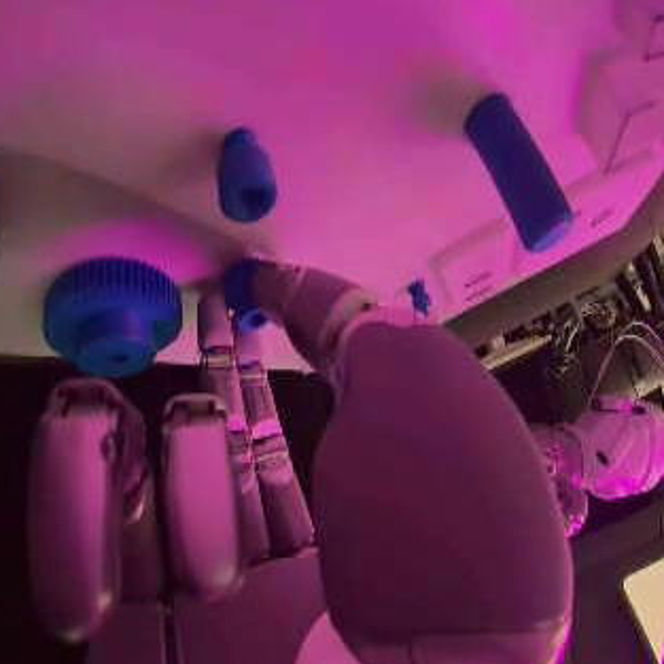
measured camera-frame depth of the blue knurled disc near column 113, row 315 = 8.4 cm
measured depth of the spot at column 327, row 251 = 12.7 cm
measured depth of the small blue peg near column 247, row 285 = 11.3 cm
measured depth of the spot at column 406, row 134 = 7.7 cm
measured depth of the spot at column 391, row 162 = 8.7 cm
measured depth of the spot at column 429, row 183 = 10.2 cm
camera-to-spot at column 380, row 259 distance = 15.2 cm
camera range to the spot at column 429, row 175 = 9.7 cm
